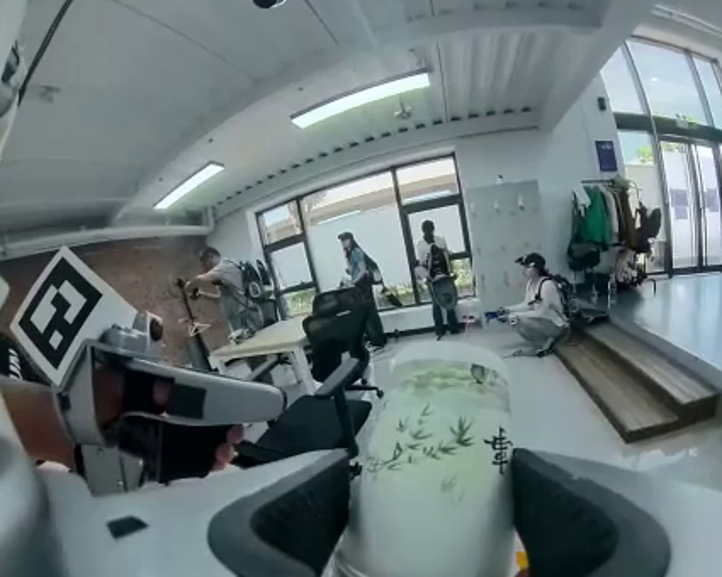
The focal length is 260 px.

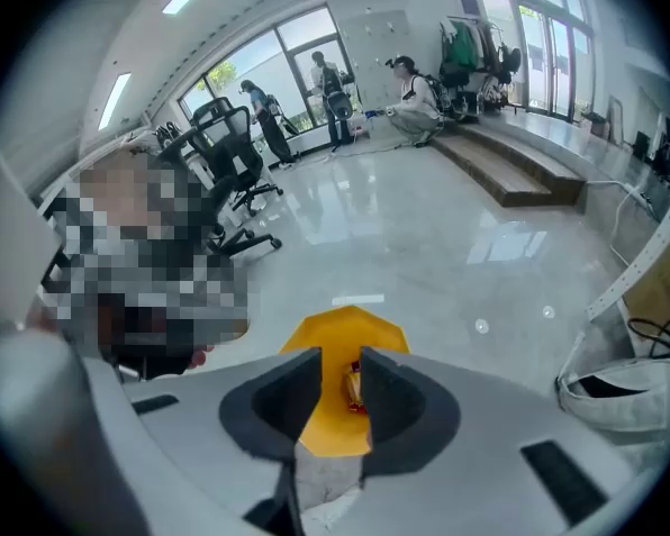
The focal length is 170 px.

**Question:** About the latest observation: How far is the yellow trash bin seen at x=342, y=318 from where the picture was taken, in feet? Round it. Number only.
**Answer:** 1

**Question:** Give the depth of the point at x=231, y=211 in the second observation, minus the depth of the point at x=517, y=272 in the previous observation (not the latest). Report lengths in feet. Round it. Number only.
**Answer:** -4

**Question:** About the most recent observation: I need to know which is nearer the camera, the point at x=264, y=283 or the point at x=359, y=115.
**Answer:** point at x=264, y=283

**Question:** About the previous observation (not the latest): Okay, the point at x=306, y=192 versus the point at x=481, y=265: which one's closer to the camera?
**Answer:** point at x=481, y=265

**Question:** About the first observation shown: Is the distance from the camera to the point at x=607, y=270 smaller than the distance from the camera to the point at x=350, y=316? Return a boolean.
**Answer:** False

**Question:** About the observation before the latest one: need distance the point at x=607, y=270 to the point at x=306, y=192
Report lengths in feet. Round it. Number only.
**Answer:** 16

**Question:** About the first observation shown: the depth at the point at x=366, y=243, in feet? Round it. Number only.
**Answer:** 14

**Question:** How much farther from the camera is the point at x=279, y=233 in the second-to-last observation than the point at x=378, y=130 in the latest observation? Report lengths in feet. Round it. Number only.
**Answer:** 9

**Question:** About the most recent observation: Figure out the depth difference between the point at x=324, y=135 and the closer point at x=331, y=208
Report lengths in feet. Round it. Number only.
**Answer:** 5

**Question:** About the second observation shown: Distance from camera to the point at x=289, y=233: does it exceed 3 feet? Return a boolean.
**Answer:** True

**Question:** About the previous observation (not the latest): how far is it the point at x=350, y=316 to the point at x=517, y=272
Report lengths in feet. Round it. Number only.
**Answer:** 8

